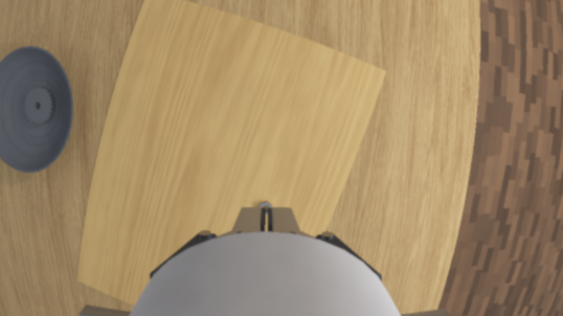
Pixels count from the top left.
Please estimate how far the point at (480, 314) lies from the bowl located at (10, 113). Use cm. No need to be exact. Leave out the unit.

186

Please tell me the depth of the bowl located at (10, 113) as seen from the camera. Use cm. No need to be exact. Leave out the unit.

40

which one closer to camera, the point at (291, 26) or the point at (489, 111)?

point at (291, 26)

How far do you reckon the point at (93, 202) is from the point at (68, 164)? Use cm. No need to be exact. Leave out the unit.

7

Which has the larger depth value, the point at (480, 314) or the point at (376, 68)?

point at (480, 314)

Depth of the point at (13, 0) from the viewer? Use cm. No need to be exact. Leave out the unit.

38

Tell me the distance from the viewpoint to the point at (93, 202). Use cm. No need to be exact. Leave out the unit.

44

Camera-to-point at (68, 164) range? Use cm. No need to be exact. Leave out the unit.

43

